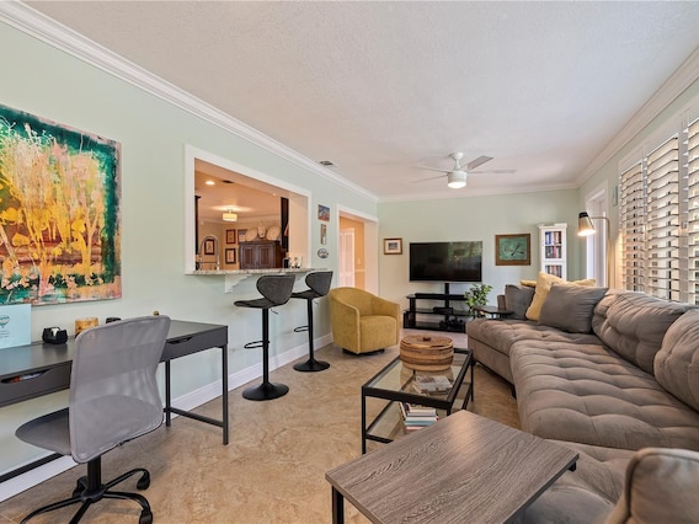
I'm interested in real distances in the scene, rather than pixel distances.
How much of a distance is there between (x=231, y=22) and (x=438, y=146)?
254cm

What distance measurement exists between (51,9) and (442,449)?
2745mm

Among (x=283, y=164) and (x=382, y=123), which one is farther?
(x=283, y=164)

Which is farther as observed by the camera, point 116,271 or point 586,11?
point 116,271

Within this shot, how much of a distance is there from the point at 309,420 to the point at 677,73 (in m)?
3.55

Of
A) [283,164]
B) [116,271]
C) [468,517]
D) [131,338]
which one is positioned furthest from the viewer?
[283,164]

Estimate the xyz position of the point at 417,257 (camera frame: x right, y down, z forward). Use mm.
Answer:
(1260, -80, 6363)

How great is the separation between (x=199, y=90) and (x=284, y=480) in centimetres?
269

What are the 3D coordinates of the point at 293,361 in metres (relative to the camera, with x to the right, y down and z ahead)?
(-0.67, 1.19, 4.16)

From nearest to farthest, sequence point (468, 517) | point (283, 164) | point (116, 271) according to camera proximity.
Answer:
point (468, 517), point (116, 271), point (283, 164)

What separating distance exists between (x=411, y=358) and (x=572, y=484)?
137 cm

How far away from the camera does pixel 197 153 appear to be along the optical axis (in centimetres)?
284

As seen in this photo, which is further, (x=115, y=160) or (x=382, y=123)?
(x=382, y=123)

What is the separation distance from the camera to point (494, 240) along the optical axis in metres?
6.04

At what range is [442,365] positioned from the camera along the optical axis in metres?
2.40

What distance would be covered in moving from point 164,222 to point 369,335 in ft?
8.60

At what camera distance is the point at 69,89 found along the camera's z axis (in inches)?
80.0

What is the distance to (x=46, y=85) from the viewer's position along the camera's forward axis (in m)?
1.93

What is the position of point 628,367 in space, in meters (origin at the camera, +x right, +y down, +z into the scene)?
(1.73, 0.65, 2.14)

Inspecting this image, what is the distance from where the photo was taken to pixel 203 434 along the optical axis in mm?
2368

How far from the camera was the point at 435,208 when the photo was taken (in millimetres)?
6421

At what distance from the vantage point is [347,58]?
2176 mm

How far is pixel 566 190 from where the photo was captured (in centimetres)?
569
